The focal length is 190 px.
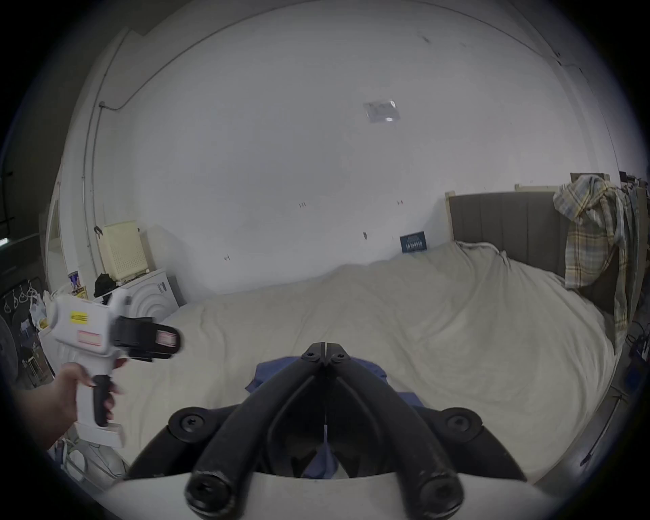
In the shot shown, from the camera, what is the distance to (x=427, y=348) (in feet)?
1.25

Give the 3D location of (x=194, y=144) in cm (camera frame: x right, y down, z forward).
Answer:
(-102.0, -90.6, 109.7)

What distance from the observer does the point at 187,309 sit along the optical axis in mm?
1067

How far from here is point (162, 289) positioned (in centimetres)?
114.0

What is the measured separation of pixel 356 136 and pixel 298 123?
389 millimetres

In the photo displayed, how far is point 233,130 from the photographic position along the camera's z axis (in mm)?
1066

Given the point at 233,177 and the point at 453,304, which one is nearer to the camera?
the point at 453,304

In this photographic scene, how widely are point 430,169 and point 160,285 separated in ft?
6.97

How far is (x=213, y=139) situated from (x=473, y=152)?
6.234ft

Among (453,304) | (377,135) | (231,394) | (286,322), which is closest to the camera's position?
(231,394)

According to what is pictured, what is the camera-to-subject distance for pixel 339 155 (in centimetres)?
107.9

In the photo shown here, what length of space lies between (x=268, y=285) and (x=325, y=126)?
113.9 cm

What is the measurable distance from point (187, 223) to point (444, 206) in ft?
6.20

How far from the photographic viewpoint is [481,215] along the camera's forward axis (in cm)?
71.1

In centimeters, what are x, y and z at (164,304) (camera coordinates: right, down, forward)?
(-124.2, 34.0, 112.8)

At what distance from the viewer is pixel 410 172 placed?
3.507ft

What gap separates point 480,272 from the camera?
57.7cm

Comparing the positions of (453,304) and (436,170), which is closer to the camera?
(453,304)

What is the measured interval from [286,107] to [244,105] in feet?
1.10

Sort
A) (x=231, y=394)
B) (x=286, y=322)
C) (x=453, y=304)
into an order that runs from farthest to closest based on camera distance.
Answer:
(x=286, y=322) > (x=453, y=304) > (x=231, y=394)

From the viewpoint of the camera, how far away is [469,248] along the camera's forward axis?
0.80 metres

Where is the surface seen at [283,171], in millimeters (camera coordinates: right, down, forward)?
(-264, -568, 1125)

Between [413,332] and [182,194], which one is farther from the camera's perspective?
[182,194]
